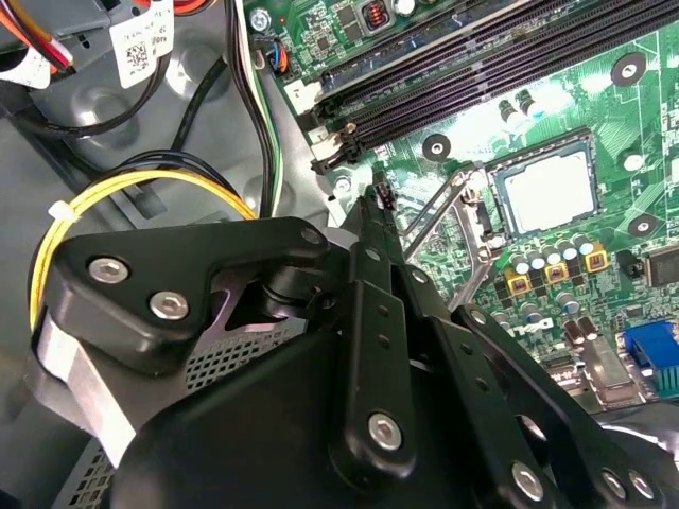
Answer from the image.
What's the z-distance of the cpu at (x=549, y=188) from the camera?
0.179m
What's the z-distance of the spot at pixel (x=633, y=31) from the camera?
0.146m
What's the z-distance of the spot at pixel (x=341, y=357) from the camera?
0.080m
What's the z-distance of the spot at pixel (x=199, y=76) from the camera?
0.178m
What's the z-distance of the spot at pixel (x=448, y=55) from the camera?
0.154m
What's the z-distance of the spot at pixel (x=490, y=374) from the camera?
0.090m
